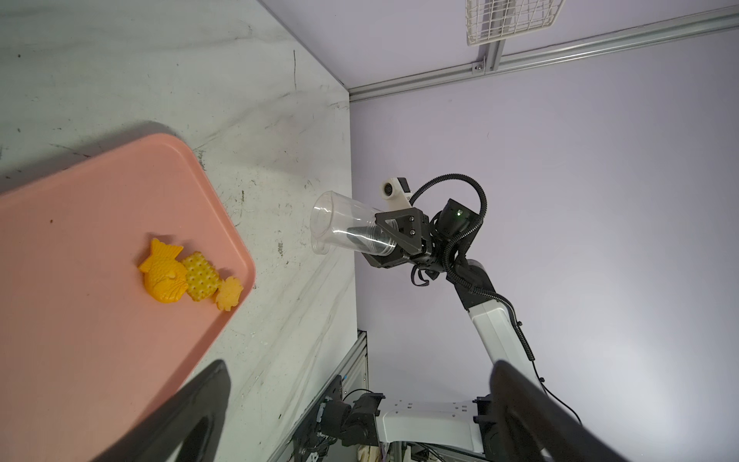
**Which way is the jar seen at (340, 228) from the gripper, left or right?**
Left, I think.

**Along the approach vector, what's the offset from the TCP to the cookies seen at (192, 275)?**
About 17.6cm along the axis.

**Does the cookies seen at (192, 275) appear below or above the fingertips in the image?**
The cookies seen at (192, 275) appears above the fingertips in the image.

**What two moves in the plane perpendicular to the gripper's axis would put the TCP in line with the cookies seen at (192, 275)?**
Move the gripper 19.3cm to the left and 8.9cm down.

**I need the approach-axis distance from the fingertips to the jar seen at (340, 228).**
Still 23.1cm.

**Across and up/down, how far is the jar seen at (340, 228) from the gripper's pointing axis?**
The in-plane displacement from the gripper axis to the jar seen at (340, 228) amounts to 2.9cm to the left and 6.1cm down.

